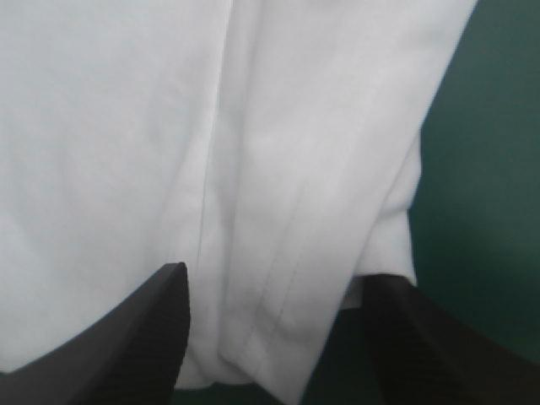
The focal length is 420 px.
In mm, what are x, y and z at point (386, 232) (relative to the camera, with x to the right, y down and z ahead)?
(31, 13, 111)

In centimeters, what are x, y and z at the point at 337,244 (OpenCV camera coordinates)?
(1.8, 1.6, 10.9)

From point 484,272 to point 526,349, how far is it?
2.3 centimetres

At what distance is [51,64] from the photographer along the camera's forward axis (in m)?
0.14

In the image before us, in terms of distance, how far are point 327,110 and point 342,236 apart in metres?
0.03

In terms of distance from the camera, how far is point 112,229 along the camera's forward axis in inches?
5.43

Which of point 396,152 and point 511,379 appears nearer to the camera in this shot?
point 511,379

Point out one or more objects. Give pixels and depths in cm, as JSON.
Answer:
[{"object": "T-shirt", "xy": [278, 212], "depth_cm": 11.1}]

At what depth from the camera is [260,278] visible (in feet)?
0.38

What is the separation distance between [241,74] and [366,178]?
4.6 centimetres

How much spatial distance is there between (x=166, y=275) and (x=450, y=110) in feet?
0.28

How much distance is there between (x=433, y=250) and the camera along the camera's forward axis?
0.373 ft

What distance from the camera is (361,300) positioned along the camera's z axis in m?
0.12

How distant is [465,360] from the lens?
71mm

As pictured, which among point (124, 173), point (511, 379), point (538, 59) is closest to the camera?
point (511, 379)

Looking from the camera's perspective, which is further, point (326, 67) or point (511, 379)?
point (326, 67)

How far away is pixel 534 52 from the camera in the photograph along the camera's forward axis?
0.332ft

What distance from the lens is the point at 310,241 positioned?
4.23 inches
